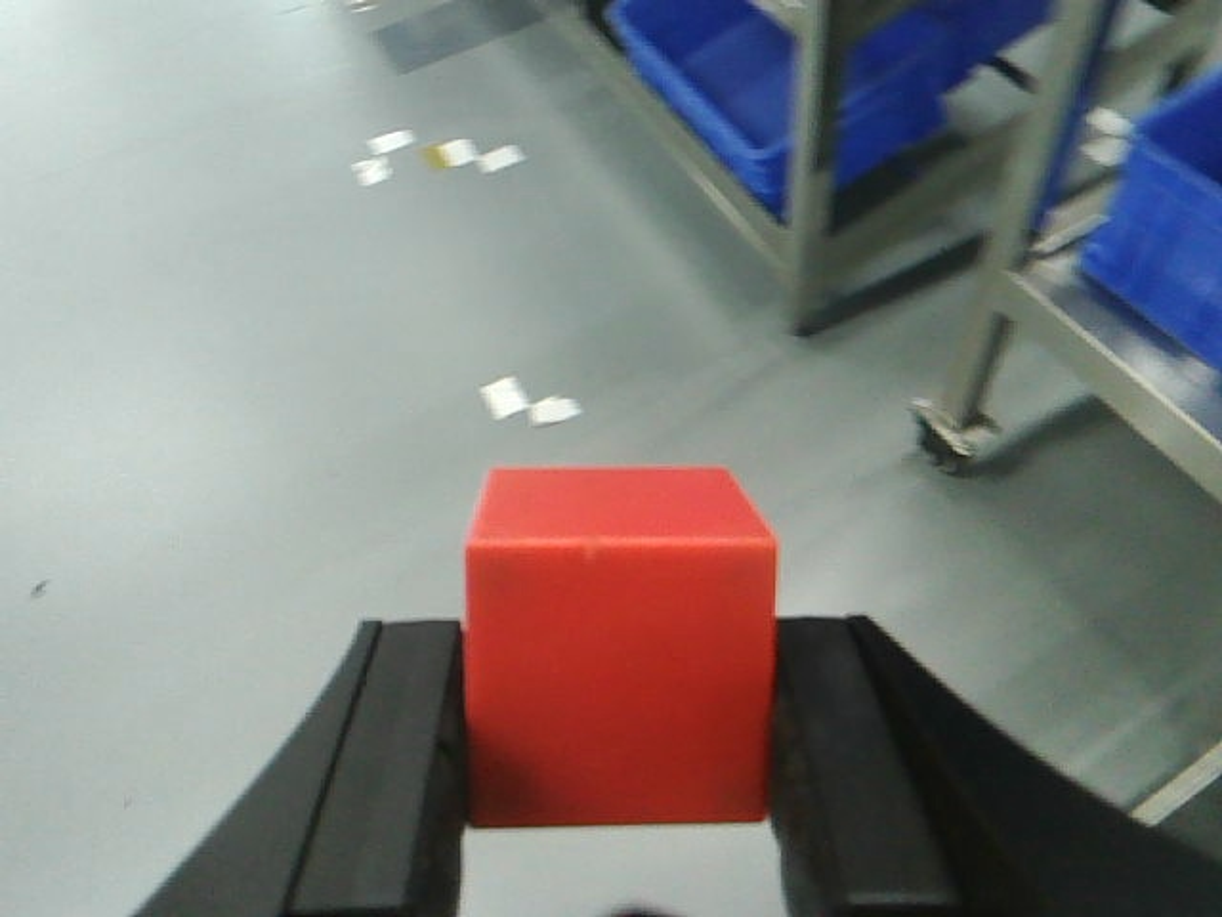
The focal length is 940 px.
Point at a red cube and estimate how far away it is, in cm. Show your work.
Location: (621, 644)
Endpoints: (620, 469), (620, 822)
Size in pixels = 822 - 469 = 353 px
True size ≈ 4.4 cm
Distance from the camera = focal length · true size / size in pixels = 940 · 4.4 / 353 = 11.7 cm
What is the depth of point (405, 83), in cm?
203.3
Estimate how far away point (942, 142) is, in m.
1.633
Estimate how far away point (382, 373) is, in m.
1.156
